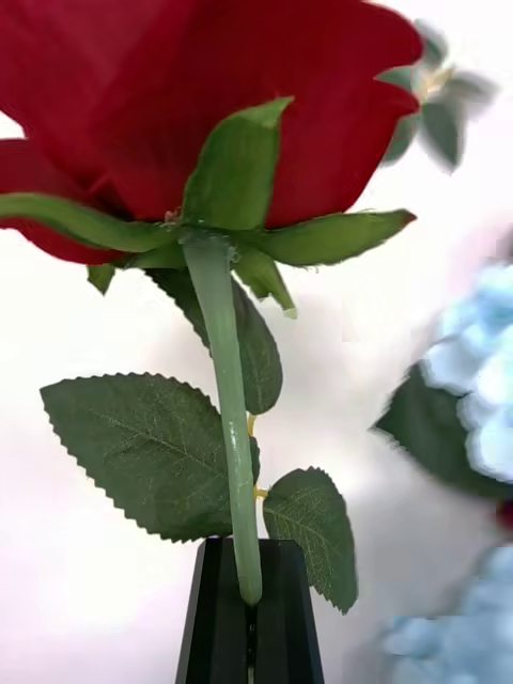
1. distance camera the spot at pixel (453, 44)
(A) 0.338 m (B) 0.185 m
(A)
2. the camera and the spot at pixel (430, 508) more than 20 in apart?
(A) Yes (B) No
(B)
